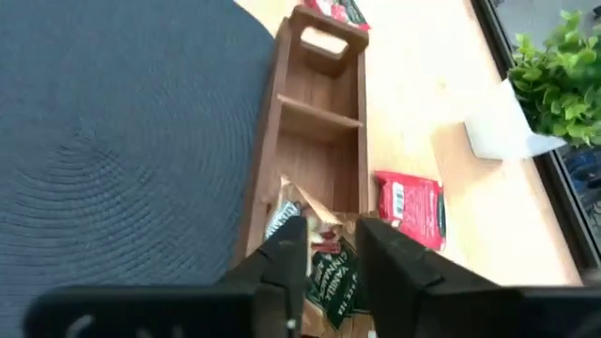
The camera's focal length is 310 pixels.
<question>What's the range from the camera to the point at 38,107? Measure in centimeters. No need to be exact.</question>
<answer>roughly 20 centimeters</answer>
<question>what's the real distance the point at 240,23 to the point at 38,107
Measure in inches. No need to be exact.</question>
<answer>roughly 7 inches</answer>
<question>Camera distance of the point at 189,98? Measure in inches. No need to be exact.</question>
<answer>roughly 10 inches</answer>
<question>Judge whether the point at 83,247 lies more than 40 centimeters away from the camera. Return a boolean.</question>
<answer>false</answer>
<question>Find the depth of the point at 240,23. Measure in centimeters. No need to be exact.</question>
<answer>roughly 29 centimeters</answer>
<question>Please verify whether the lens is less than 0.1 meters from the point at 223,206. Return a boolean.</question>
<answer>false</answer>
